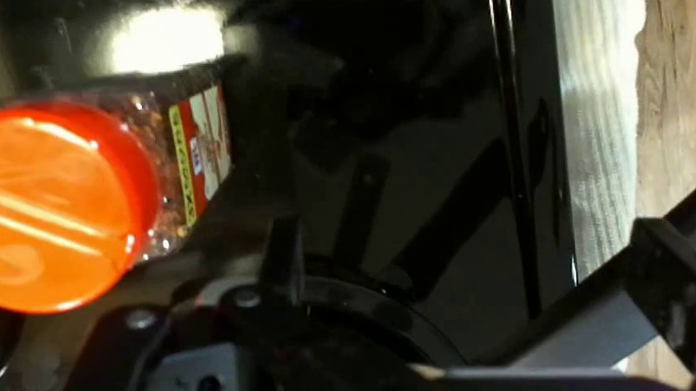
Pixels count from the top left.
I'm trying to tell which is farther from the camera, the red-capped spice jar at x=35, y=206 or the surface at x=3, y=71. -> surface at x=3, y=71
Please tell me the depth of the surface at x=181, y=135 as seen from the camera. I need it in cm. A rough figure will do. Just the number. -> 21
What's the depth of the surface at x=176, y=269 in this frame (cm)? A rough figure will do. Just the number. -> 33
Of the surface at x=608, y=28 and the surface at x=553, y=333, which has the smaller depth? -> surface at x=553, y=333
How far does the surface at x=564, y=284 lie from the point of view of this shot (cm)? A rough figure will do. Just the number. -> 33
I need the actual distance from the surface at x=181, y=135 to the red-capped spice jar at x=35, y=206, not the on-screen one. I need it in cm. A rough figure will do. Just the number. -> 6
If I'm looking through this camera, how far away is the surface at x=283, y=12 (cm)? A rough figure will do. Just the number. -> 29
